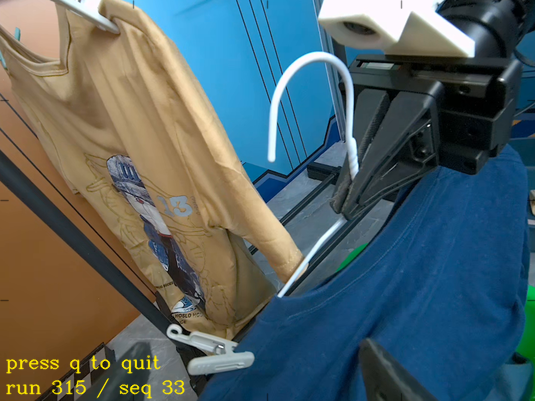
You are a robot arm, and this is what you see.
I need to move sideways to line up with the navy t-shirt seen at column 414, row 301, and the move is thirteen centimetres to the right.
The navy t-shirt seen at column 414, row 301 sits twenty-two centimetres from the camera.
